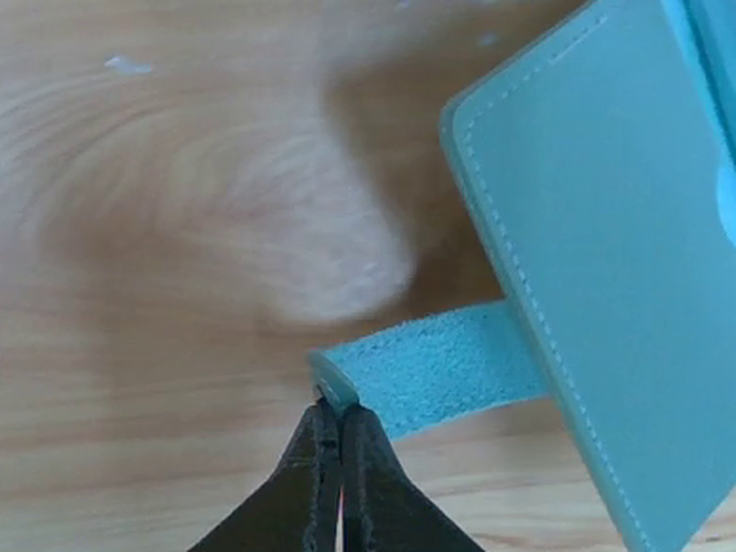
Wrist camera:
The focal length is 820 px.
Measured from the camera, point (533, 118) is 14.0 cm away.
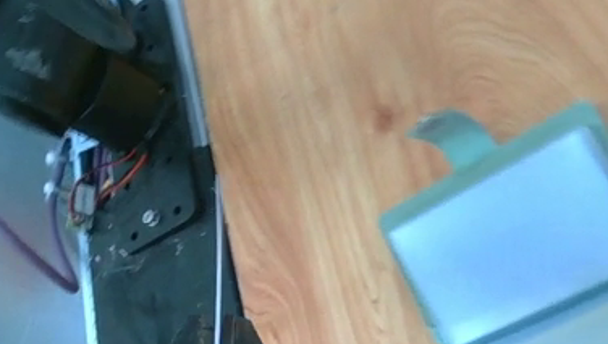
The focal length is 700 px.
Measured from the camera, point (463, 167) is 32.2 cm away.
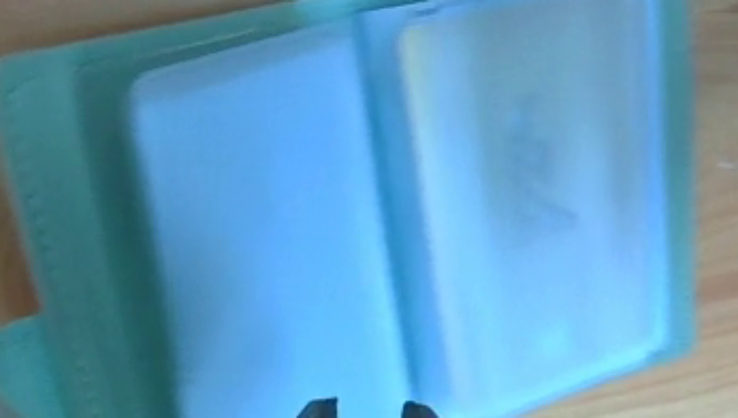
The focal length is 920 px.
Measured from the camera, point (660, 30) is 21.8 cm away.
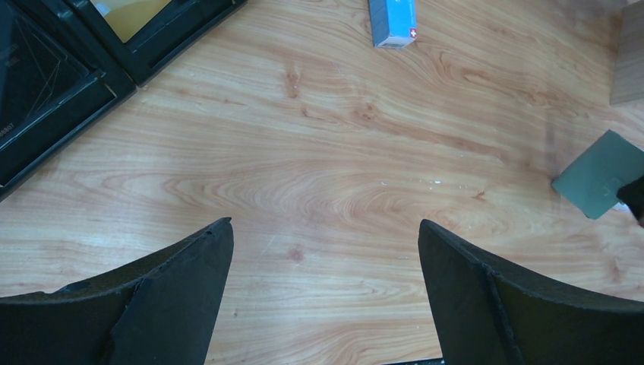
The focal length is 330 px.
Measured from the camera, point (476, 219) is 42.9 cm away.
